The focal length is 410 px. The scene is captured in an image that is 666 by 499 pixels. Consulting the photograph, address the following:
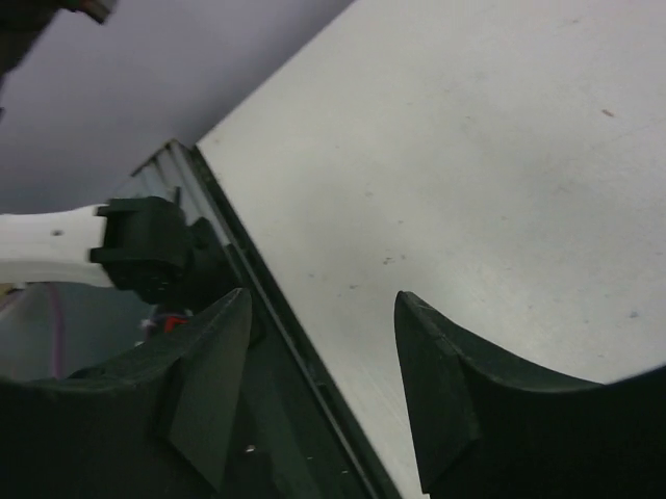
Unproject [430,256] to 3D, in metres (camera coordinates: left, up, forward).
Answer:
(-0.093, -0.008, 0.382)

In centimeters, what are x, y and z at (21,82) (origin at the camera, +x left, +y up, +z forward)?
(38.1, 20.4, 49.8)

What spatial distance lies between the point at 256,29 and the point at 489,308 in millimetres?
508

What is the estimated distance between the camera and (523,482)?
0.060 m

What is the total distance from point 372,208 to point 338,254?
60 millimetres

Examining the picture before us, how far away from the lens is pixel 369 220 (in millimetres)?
427

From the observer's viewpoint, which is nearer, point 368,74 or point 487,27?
point 487,27

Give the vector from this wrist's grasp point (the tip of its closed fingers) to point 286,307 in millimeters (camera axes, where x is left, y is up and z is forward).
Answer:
(43, -43, 280)

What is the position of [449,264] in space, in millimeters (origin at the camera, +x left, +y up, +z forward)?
(-107, -15, 371)

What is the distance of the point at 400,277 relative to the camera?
38.7cm

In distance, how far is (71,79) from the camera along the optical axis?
52.2cm

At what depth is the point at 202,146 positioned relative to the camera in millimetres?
608

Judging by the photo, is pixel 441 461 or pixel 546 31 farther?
pixel 546 31

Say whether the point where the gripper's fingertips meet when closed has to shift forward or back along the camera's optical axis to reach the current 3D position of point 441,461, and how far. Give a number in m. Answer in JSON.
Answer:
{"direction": "back", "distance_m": 0.058}

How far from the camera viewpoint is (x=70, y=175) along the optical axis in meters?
0.605

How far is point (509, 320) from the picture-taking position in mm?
330

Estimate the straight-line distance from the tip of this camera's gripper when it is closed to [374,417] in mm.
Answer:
236

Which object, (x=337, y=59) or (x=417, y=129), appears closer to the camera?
(x=417, y=129)

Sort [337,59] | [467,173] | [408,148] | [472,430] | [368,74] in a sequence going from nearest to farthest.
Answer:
[472,430], [467,173], [408,148], [368,74], [337,59]

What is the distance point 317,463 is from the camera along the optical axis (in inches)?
13.73

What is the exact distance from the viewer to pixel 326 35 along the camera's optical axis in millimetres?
586

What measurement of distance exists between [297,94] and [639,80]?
1.256ft

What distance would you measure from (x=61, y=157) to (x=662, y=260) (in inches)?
27.80

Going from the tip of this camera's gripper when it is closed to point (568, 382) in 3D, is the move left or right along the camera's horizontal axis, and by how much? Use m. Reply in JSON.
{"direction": "right", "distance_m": 0.043}

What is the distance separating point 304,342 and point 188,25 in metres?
0.449

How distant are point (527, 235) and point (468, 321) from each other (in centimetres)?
9.0

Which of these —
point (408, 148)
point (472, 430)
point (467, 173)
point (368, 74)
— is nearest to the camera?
point (472, 430)
